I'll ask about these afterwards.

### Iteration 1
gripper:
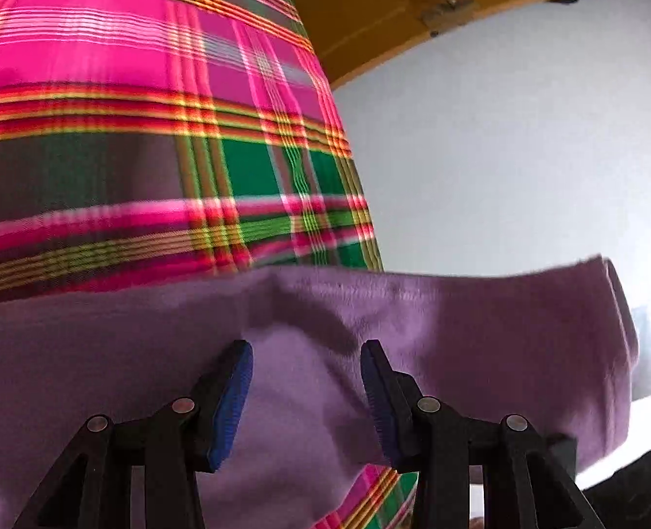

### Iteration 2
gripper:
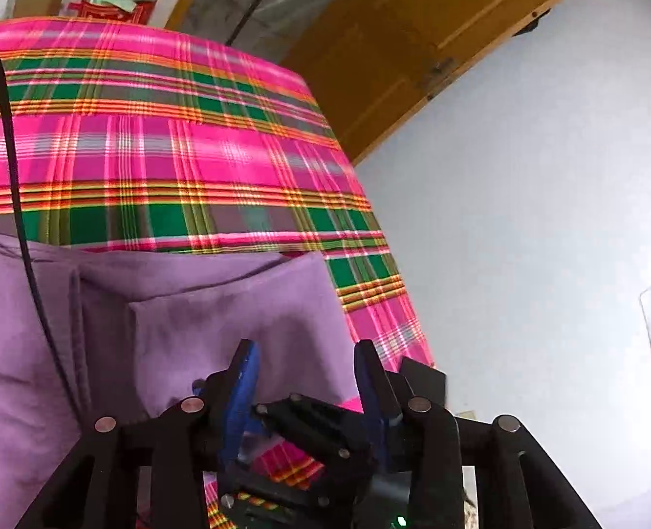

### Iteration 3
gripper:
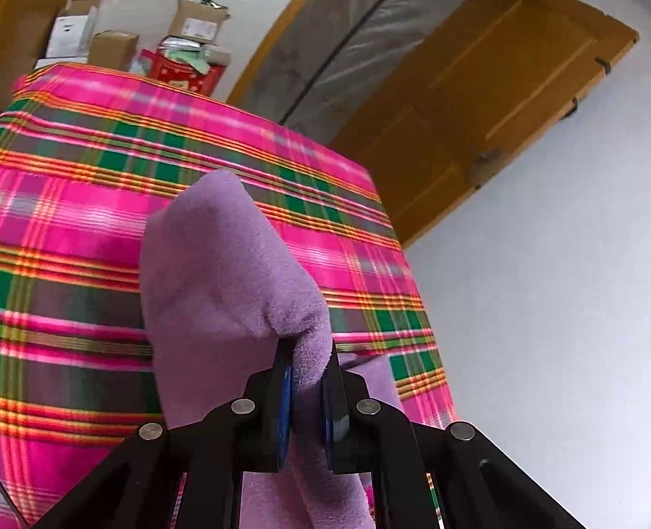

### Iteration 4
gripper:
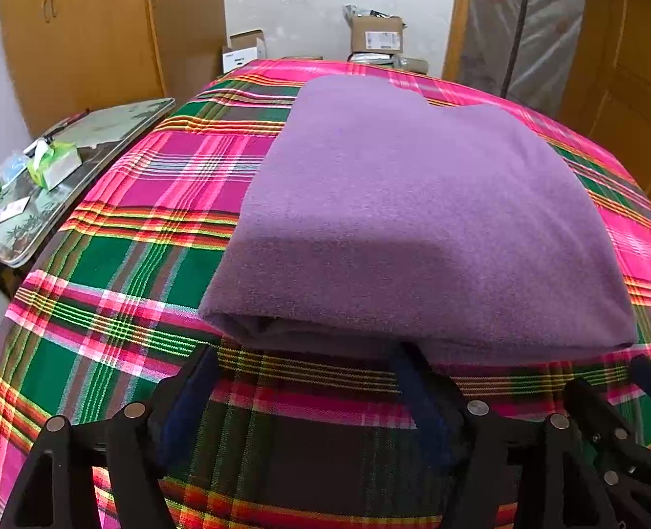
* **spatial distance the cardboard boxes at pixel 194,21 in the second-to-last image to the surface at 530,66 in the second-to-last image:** 1.36 meters
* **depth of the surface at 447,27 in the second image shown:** 0.82 meters
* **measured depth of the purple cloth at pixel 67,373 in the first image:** 0.07 meters
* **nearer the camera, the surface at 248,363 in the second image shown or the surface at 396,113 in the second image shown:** the surface at 248,363 in the second image shown
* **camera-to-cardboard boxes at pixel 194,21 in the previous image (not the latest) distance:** 0.79 meters
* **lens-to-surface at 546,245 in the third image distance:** 0.89 meters
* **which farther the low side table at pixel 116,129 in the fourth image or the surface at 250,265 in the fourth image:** the low side table at pixel 116,129 in the fourth image
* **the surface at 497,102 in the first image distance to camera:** 0.67 meters
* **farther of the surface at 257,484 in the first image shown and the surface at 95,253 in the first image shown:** the surface at 257,484 in the first image shown
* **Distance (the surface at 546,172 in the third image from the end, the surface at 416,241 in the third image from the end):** 0.58 meters
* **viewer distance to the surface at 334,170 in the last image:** 0.12 meters
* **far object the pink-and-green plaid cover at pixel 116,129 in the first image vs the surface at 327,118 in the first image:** the surface at 327,118 in the first image
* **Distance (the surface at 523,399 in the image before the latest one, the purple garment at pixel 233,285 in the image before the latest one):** 1.16 meters
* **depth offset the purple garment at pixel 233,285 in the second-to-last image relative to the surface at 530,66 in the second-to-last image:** -0.72 meters
